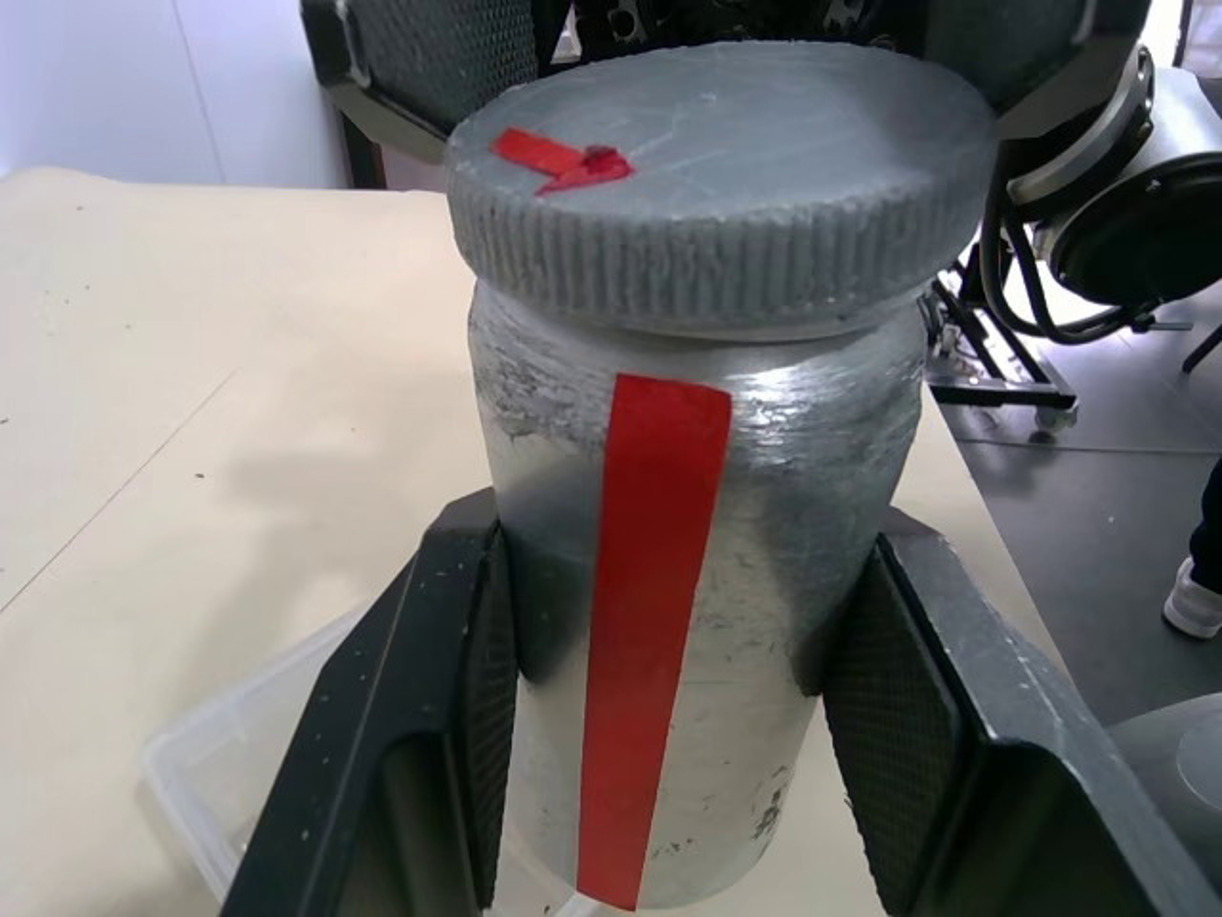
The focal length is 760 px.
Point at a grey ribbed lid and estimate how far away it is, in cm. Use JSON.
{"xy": [816, 237], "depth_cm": 5.3}
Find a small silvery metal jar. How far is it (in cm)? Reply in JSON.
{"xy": [808, 314], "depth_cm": 5.6}
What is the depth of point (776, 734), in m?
0.085
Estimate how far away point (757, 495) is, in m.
0.062
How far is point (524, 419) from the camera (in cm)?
6.5
